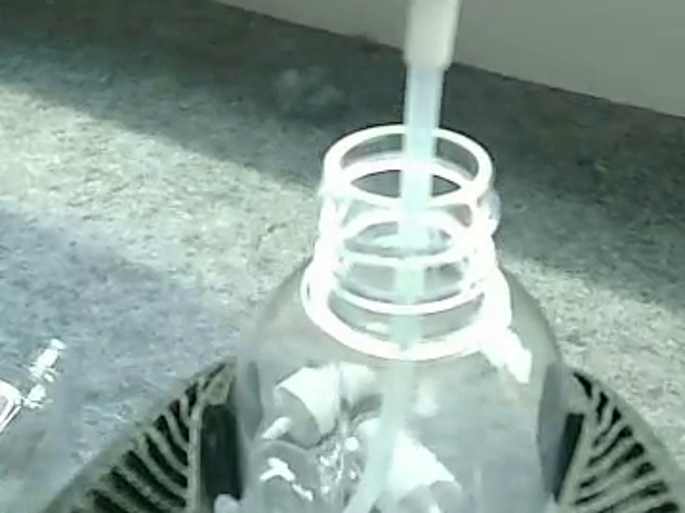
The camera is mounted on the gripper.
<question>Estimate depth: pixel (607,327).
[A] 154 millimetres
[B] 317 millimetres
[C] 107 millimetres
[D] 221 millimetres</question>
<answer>B</answer>
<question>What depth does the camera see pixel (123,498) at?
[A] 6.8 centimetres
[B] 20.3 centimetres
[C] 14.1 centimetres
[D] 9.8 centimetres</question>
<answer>D</answer>
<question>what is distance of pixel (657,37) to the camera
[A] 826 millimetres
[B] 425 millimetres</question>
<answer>B</answer>
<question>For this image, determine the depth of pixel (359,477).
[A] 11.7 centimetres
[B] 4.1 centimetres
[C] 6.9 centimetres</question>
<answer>A</answer>
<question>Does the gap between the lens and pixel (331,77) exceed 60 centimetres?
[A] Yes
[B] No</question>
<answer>B</answer>
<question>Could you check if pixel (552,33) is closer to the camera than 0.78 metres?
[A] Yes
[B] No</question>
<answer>A</answer>
